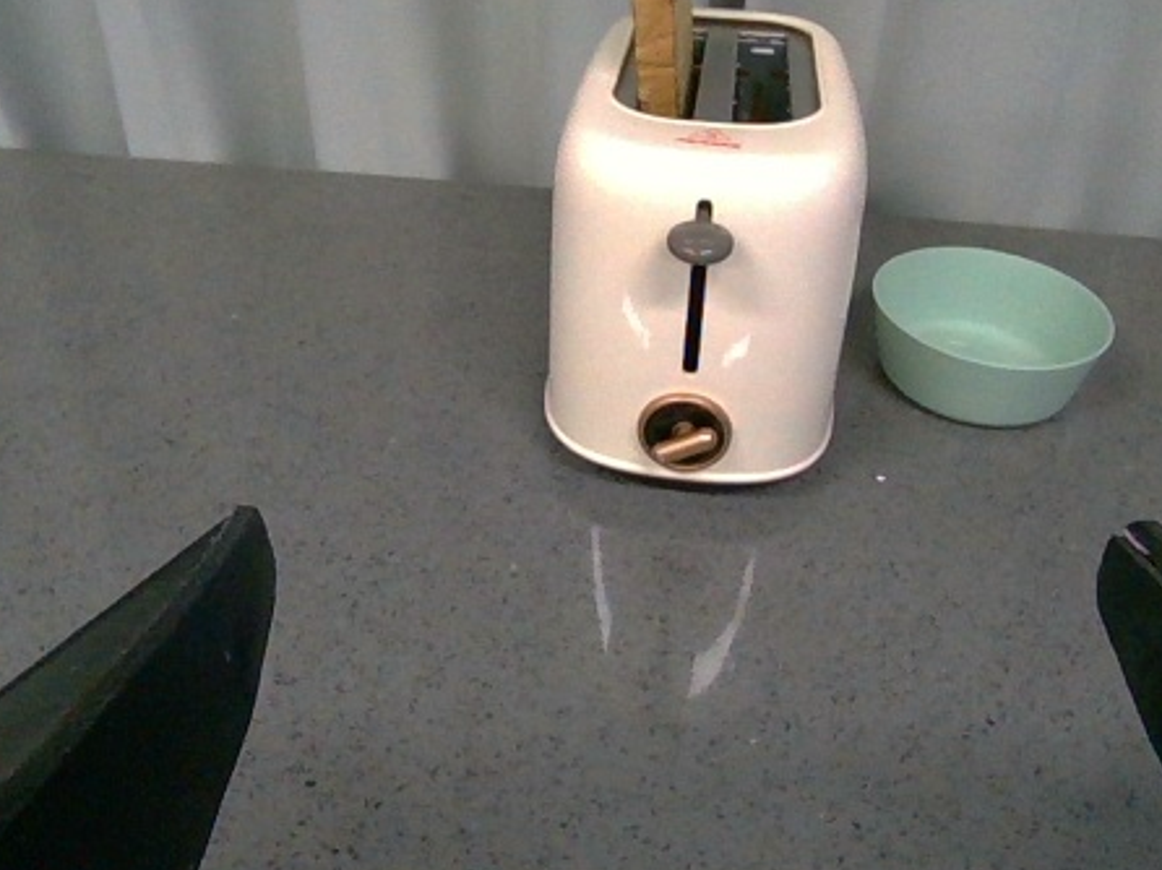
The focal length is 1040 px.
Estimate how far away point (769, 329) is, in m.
0.411
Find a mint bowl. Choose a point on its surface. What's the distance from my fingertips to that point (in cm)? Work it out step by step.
Where the fingertips would meet: pixel (676, 551), depth ≈ 10.2 cm
Mint bowl: pixel (988, 337), depth ≈ 59.1 cm
Forward = object depth - fingertip depth = 59.1 - 10.2 = 48.9 cm
Right of the fingertips ≈ 22.1 cm
Down from the fingertips ≈ -1.9 cm
Straight-line distance = √(forward² + right² + down²) = √(48.9² + 22.1² + (-1.9)²) = 53.7 cm
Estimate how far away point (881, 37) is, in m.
0.691
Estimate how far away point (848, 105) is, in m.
0.446
